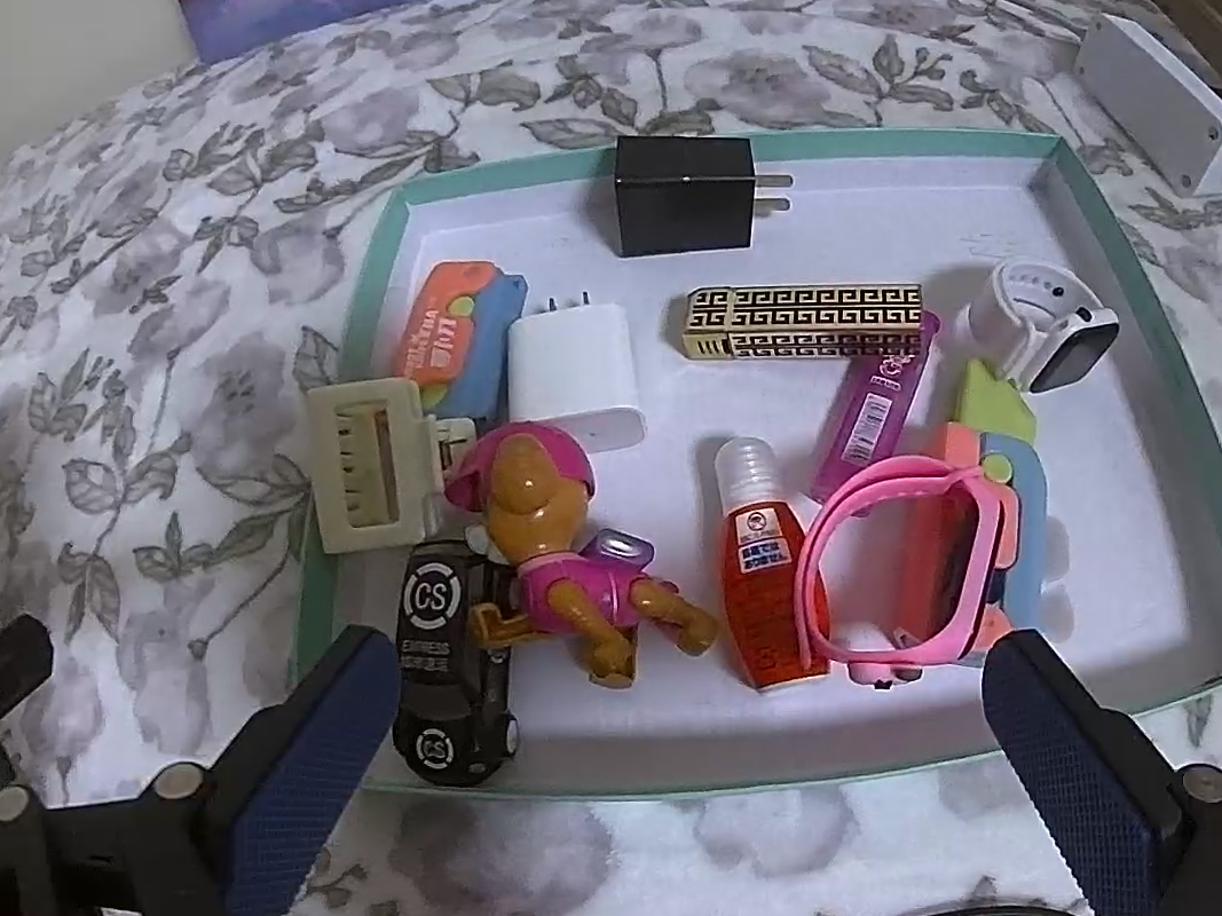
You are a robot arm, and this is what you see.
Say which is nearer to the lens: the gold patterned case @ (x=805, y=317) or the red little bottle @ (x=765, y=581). the red little bottle
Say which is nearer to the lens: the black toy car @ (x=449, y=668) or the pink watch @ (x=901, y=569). the black toy car
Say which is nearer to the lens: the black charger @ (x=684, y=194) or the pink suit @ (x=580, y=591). the pink suit
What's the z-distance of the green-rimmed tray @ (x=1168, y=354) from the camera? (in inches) 8 inches
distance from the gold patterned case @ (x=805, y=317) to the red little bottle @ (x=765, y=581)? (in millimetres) 88 millimetres
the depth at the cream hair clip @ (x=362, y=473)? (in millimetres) 196 millimetres
